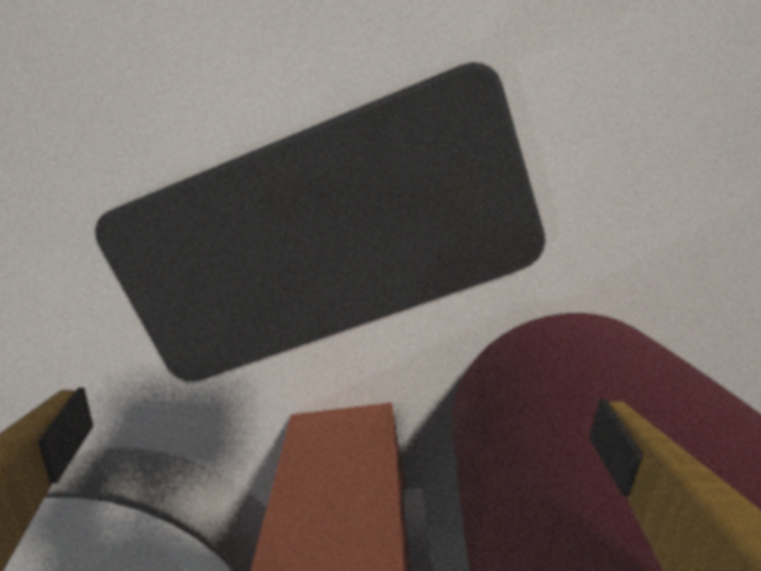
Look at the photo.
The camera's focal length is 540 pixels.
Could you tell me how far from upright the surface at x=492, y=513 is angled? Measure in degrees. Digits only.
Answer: 2
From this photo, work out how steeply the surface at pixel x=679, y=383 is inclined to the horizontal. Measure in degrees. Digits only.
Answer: 87
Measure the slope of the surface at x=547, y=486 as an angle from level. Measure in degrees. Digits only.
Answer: 88
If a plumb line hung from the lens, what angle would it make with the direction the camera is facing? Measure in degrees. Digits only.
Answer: 20
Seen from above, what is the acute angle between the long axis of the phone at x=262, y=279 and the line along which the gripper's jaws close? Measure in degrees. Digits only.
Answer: 23
